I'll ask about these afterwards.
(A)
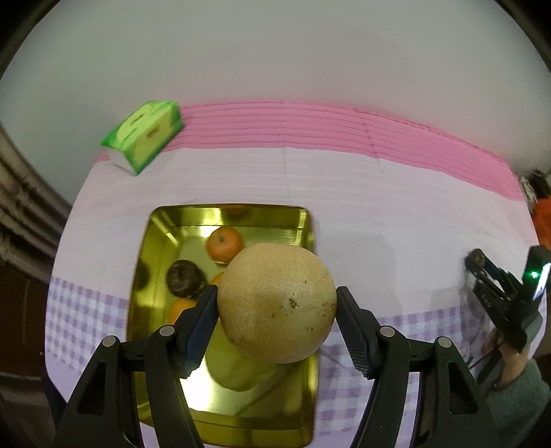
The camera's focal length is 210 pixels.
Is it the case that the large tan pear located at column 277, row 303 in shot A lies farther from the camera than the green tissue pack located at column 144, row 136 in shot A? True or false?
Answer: False
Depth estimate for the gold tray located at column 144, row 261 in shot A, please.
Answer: Around 18.6 cm
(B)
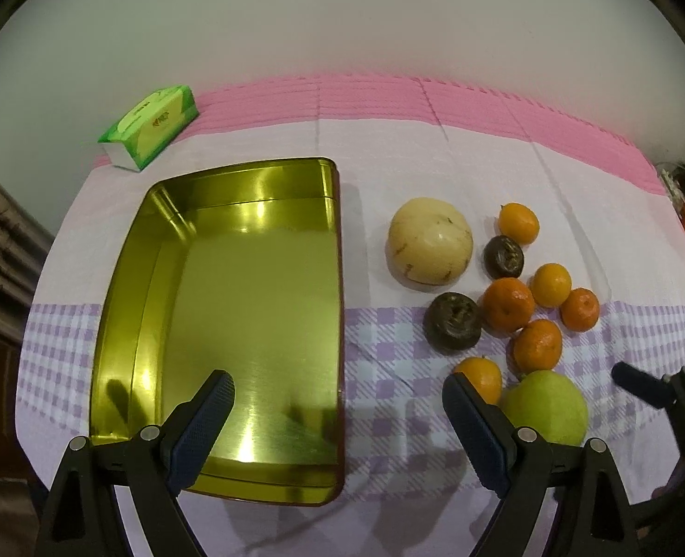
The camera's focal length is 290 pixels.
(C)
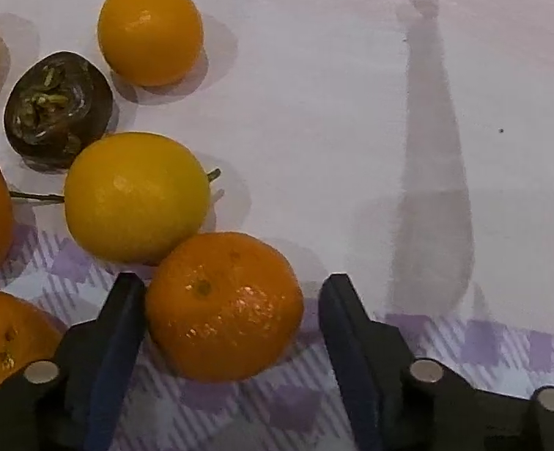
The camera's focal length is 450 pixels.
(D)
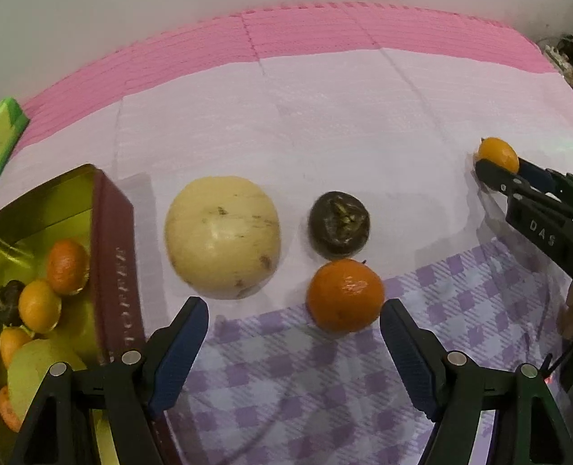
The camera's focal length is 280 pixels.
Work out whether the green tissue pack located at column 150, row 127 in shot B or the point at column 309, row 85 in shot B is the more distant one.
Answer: The point at column 309, row 85 in shot B
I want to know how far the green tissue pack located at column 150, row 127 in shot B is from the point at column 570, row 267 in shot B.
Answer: Around 52.8 cm
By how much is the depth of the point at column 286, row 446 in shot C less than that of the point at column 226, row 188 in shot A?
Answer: 15.1 cm
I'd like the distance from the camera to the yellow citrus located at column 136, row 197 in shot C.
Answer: Around 10.8 cm
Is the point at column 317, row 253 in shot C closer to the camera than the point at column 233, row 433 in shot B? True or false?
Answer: True
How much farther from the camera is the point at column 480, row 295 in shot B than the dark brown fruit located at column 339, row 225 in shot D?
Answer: 6.0 cm
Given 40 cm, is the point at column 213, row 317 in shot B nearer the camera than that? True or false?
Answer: True
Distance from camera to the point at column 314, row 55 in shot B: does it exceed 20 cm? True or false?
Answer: True
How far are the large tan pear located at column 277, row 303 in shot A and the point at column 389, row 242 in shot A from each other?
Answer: Around 20.7 cm
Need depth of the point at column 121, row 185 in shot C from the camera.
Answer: Around 10.8 cm
